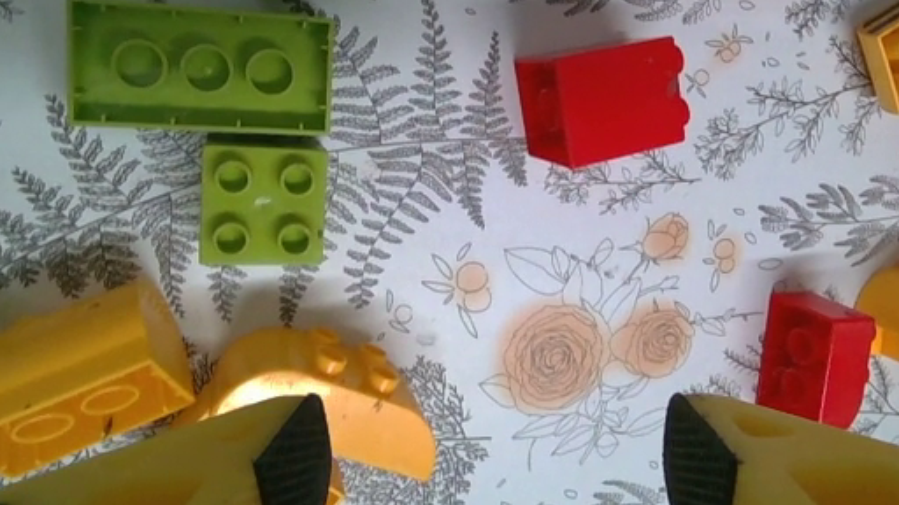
1. With image rows numbered from the top starting at zero, is the row number of the red block at (601, 99) larger than that of the orange rounded brick at (338, 395)?
No
2. To drag a cursor across this photo from the red block at (601, 99) to the orange rounded brick at (338, 395), which way would you move the mouse, right or left?
Left
3. If the picture were rotated 90 degrees clockwise, would the orange rounded brick at (338, 395) appear above or below the red block at (601, 99)?
Above
4. In an upside-down mirrored copy of this picture, flipped only top to bottom, which half holds the part of the green plate at (199, 67): left or right?
Left
